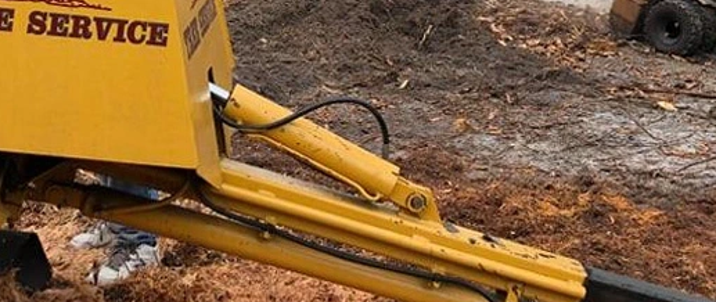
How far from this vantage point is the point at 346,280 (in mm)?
3058

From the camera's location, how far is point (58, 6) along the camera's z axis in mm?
2560

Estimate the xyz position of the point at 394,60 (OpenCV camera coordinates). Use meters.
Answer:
(0.28, -0.72, 9.59)

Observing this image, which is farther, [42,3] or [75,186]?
[75,186]

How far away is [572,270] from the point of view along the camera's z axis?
3.08 metres

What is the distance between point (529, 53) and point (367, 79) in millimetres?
1621

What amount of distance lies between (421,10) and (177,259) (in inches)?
247

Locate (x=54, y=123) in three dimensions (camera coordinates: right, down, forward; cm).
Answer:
(-67, -6, 262)

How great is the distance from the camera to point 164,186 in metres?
2.99

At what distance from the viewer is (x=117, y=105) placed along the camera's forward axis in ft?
8.57

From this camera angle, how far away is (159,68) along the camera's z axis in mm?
2596

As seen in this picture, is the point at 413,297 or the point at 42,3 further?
the point at 413,297

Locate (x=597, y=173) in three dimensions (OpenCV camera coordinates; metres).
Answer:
(1.33, 0.13, 6.81)

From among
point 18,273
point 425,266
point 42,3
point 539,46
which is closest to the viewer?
point 42,3

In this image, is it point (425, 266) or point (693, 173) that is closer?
point (425, 266)

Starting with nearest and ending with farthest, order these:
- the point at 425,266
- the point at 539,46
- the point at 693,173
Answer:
1. the point at 425,266
2. the point at 693,173
3. the point at 539,46

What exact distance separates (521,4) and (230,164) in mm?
8901

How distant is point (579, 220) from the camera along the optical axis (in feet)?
19.2

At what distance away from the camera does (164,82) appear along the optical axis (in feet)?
8.53

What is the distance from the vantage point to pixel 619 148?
7.36 metres

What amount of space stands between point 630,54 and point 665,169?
337 centimetres

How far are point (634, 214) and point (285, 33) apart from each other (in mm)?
4811

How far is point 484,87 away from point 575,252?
3620mm
